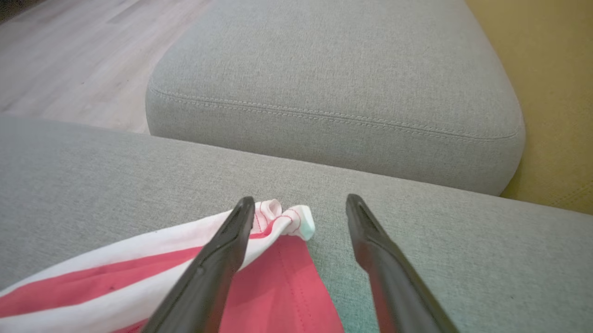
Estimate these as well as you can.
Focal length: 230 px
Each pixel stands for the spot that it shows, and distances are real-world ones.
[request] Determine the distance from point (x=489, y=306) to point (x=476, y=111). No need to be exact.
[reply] Around 245 millimetres.
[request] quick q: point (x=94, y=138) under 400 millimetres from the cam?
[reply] Yes.
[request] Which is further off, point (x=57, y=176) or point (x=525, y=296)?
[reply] Point (x=57, y=176).
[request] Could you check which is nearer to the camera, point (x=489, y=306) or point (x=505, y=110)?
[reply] Point (x=489, y=306).
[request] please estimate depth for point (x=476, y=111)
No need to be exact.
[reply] Around 278 millimetres.
